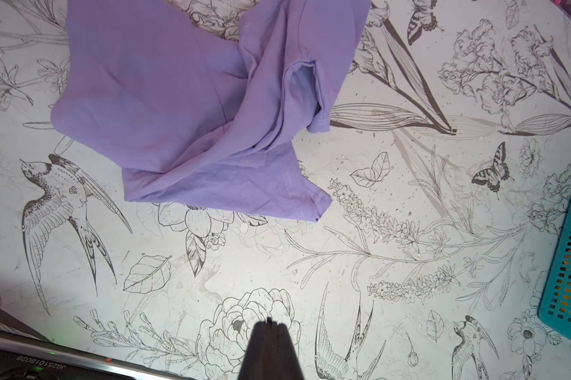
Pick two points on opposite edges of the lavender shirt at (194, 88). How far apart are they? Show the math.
Physical size ≈ 27.2 cm
Endpoints: (69, 75), (333, 104)
Size in the image = √((333 − 69)² + (104 − 75)²) = 266 px
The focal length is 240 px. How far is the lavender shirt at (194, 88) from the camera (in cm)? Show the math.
Distance from the camera = focal length × physical size / size in the image = 240 × 27.2 / 266 = 24.5 cm
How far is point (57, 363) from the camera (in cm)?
25.6
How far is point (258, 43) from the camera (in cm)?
27.2
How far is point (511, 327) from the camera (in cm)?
41.6
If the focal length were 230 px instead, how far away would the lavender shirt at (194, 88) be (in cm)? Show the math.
Distance from the camera = focal length × physical size / size in the image = 230 × 27.2 / 266 = 23.5 cm
